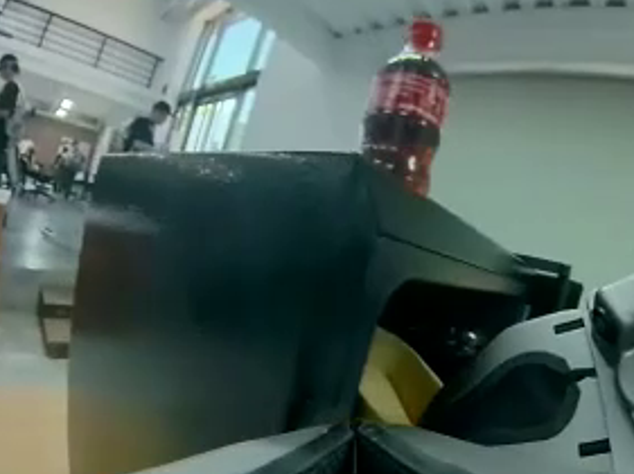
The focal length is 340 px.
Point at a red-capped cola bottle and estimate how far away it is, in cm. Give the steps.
Pixel: (407, 113)
Endpoints: (371, 95), (446, 112)
Apparent span = √((446 - 371)² + (112 - 95)²) = 77 px
True span ≈ 5.5 cm
Distance = focal length × true span / apparent span = 340 × 5.5 / 77 = 24.3 cm
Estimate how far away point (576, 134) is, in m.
1.892
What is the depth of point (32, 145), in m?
5.245
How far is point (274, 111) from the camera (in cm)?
362.6
